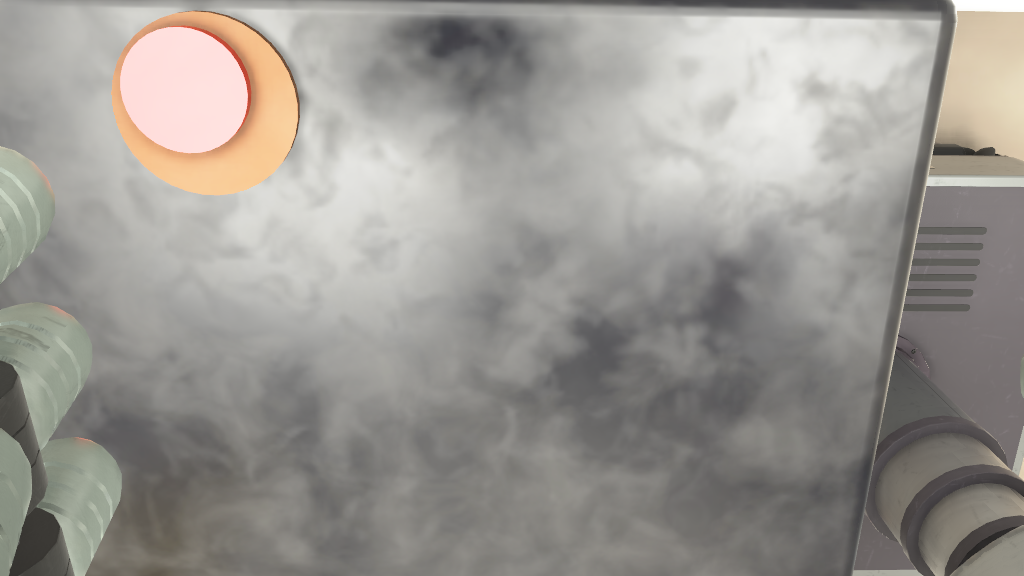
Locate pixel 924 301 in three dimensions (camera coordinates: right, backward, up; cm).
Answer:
(56.1, -122.3, -1.8)

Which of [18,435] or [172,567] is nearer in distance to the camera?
[18,435]

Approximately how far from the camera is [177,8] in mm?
432

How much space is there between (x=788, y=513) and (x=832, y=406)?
76 millimetres

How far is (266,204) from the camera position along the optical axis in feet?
1.535

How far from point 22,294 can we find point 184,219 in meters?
0.099

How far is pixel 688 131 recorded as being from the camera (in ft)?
1.522

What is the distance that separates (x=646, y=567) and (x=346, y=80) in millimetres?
344

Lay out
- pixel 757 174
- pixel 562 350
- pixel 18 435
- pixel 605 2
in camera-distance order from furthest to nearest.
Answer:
pixel 562 350, pixel 757 174, pixel 605 2, pixel 18 435

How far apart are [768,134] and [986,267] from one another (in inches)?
35.41

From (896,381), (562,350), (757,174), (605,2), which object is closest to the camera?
(605,2)

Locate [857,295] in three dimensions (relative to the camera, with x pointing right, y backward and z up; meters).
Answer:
(0.193, -0.501, -0.004)

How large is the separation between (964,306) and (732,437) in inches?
33.53

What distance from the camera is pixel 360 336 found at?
19.57 inches

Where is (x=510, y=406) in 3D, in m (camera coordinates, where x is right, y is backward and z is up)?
(-0.001, -0.517, -0.068)

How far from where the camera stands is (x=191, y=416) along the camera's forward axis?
51.0 cm

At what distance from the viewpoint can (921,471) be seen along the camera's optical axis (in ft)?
3.243

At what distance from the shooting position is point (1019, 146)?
1.439m

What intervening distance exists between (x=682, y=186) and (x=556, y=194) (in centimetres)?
6.7

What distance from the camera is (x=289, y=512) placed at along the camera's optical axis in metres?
0.536

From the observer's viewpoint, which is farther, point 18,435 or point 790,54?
point 790,54

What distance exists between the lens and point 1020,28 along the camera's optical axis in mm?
1372

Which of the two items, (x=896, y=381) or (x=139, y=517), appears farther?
(x=896, y=381)
